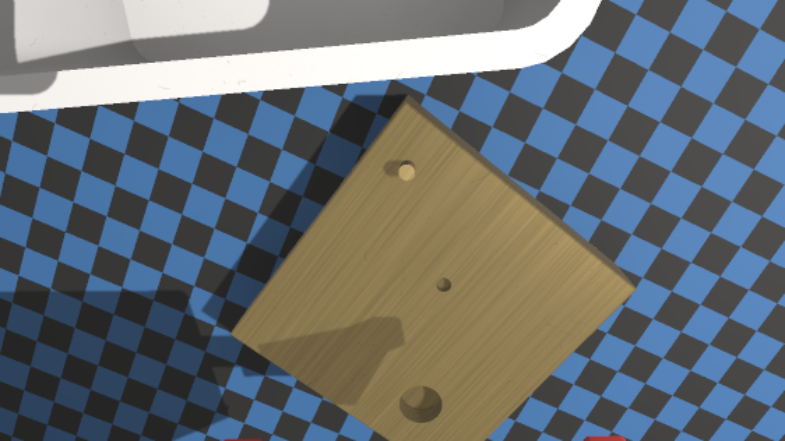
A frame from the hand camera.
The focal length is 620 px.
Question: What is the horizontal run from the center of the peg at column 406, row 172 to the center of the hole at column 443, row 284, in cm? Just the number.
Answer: 4

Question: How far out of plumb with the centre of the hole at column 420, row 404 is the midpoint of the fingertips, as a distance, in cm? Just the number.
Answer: 3

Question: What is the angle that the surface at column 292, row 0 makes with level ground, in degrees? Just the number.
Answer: 0

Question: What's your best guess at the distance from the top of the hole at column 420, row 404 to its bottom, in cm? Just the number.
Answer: 1

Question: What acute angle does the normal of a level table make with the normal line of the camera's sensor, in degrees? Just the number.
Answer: 16

